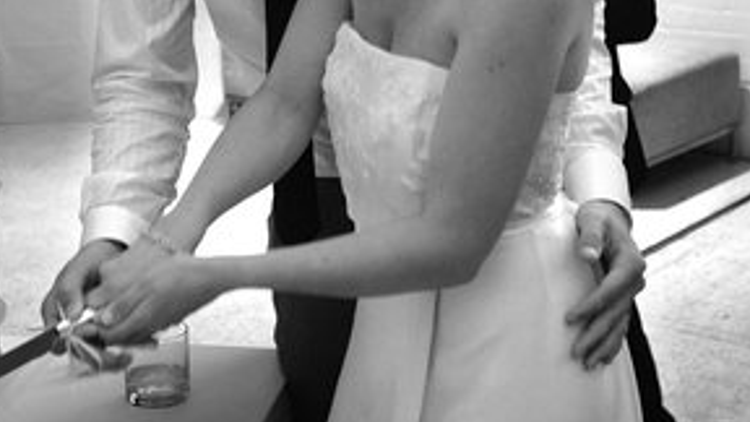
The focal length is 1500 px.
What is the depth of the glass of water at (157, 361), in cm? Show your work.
Opposite edges: (165, 330), (165, 409)
Real size ≈ 8.6 cm
Apparent size = 409 - 330 = 79 px
Depth = focal length × real size / apparent size = 1500 × 8.6 / 79 = 163.3 cm
